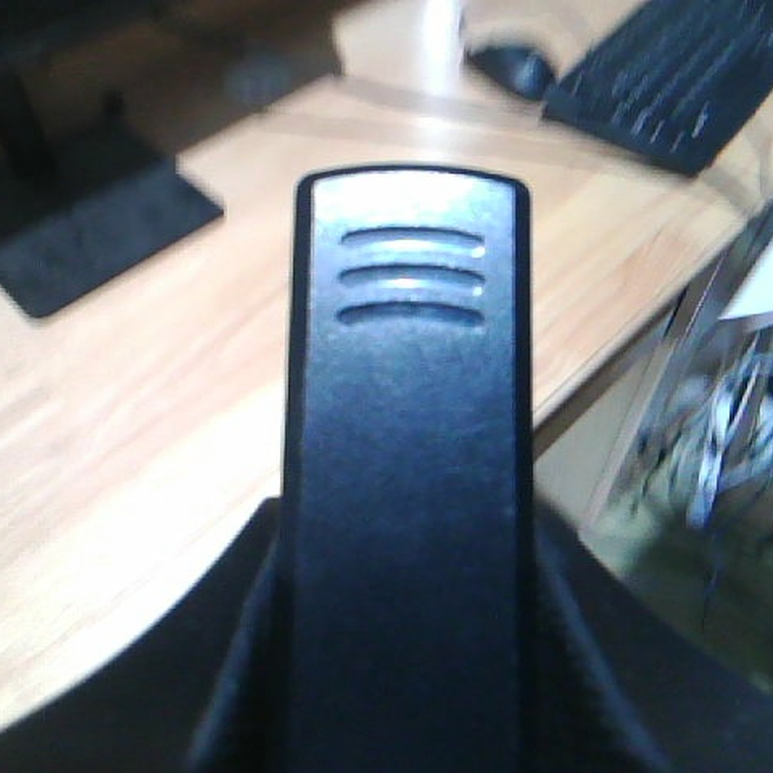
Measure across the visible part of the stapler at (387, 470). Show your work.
Real size ≈ 3.0 cm
Opposite edges: (283, 466), (531, 476)
Apparent size = sqrt((531 - 283)^2 + (476 - 466)^2) = 248 px
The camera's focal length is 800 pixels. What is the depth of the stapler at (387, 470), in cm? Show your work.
Depth = focal length * real size / apparent size = 800 * 3.0 / 248 = 9.7 cm
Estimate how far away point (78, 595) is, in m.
0.441
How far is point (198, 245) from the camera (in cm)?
62.7
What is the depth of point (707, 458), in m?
1.223
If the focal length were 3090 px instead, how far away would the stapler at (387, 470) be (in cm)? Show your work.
Depth = focal length * real size / apparent size = 3090 * 3.0 / 248 = 37.4 cm
